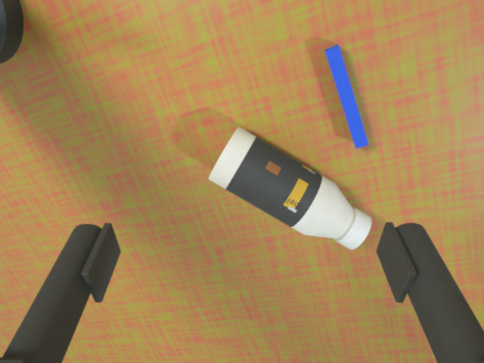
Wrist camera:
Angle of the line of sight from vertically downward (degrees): 28 deg
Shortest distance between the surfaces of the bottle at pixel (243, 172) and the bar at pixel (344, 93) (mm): 30 mm
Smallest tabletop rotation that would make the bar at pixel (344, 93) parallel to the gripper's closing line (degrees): 67 deg
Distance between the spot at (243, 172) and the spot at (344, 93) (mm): 87 mm
